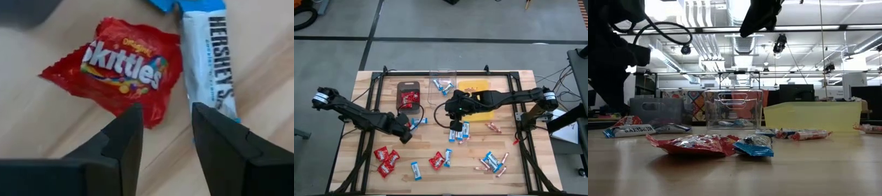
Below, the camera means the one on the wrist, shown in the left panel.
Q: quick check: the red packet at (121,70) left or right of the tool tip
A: Left.
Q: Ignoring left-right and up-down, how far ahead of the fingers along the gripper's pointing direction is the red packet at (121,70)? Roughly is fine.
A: About 23 millimeters.
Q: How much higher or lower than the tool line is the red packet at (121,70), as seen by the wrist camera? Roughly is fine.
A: Up by 13 millimeters.
